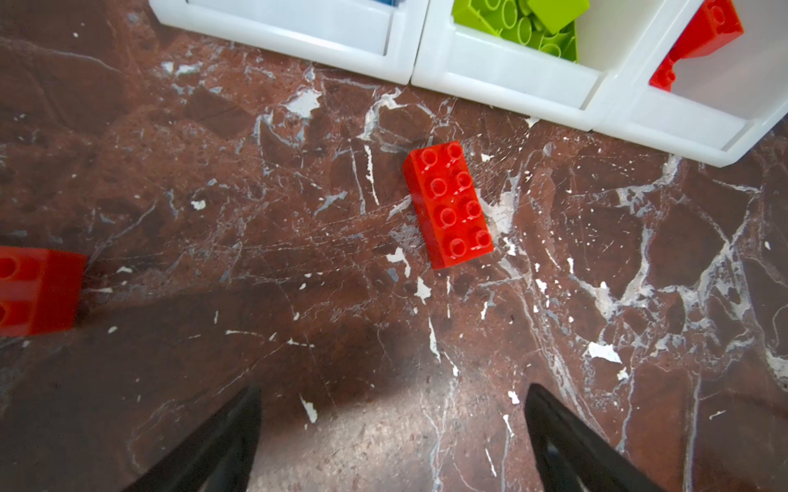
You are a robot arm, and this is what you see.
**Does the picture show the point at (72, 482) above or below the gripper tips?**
below

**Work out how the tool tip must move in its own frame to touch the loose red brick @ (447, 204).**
right 33 millimeters, up 38 millimeters, forward 85 millimeters

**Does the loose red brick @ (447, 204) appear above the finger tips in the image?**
yes

